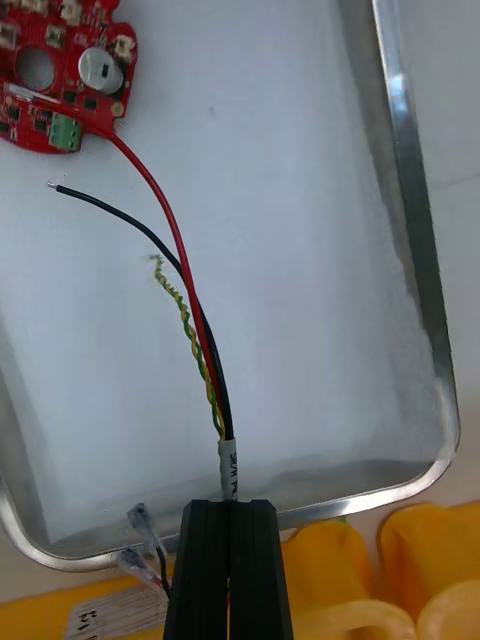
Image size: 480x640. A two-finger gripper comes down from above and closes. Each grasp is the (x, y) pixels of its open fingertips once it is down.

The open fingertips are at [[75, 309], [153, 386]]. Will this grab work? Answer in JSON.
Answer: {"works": false, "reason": "misses"}

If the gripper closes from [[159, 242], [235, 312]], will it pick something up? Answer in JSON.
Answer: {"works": true}

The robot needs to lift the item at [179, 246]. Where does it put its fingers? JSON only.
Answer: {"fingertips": [[136, 300], [239, 243]]}

